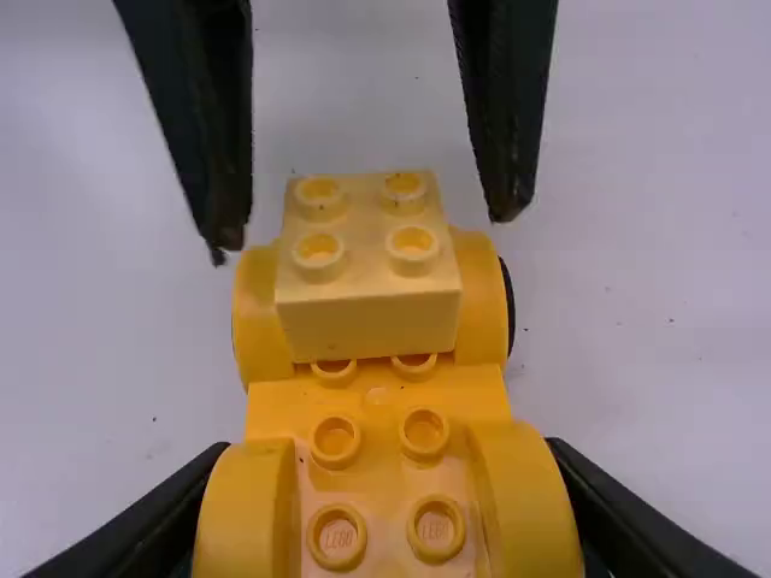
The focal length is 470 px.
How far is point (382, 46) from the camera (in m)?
0.23
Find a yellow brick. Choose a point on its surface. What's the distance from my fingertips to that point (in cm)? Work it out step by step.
Where the fingertips would meet: at (390, 467), depth ≈ 9.5 cm
Yellow brick: at (368, 277), depth ≈ 8.1 cm
Ahead = object depth - fingertip depth = 8.1 - 9.5 = -1.4 cm
Right of the fingertips ≈ -0.4 cm
Down from the fingertips ≈ -3.8 cm
Distance = √(ahead² + right² + down²) = √((-1.4)² + (-0.4)² + (-3.8)²) = 4.1 cm
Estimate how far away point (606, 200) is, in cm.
15.6
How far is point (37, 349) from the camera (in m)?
0.13
